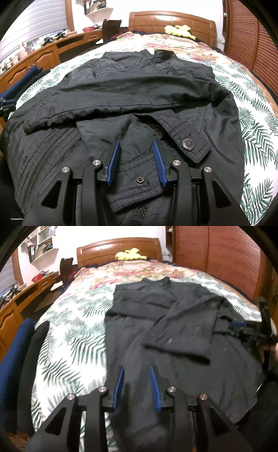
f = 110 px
**Question:** Compare the spot at (x=157, y=191) with the spot at (x=84, y=47): which one is closer to the camera?
**Answer:** the spot at (x=157, y=191)

**Question:** In terms of distance to the camera, which is greater: the spot at (x=166, y=62) or the spot at (x=76, y=89)?
**Answer:** the spot at (x=166, y=62)

**Question:** What's the camera depth reading for the spot at (x=142, y=144)?
**Answer:** 11.7 cm

**Question:** Relative to the spot at (x=79, y=182), how far back does the spot at (x=194, y=133) sit?
**Answer:** 6.1 cm

**Question:** Please compute the straight-line distance between the spot at (x=142, y=144) and the spot at (x=84, y=47).
**Answer:** 178.0 cm

**Question:** In three-dimensional space, how far apart are the spot at (x=79, y=182) and the spot at (x=76, y=89)?
**Answer:** 19.1 cm

